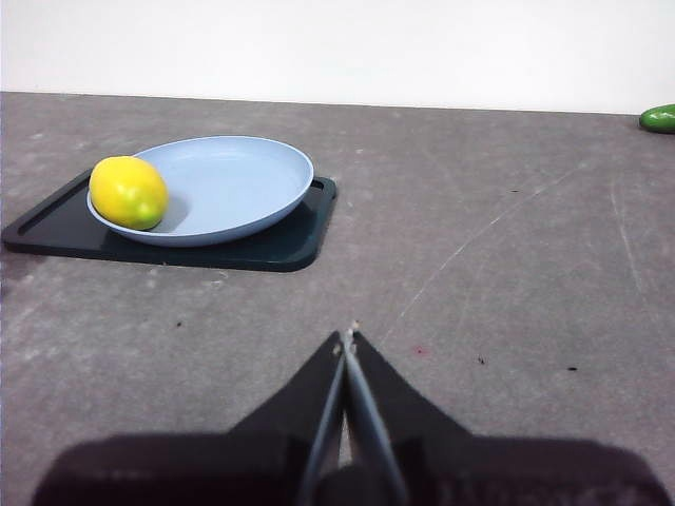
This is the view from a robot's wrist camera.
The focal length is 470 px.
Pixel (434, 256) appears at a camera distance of 15.3 inches.
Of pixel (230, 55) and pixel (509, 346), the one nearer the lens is pixel (509, 346).
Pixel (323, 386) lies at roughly 3.8 inches from the camera.
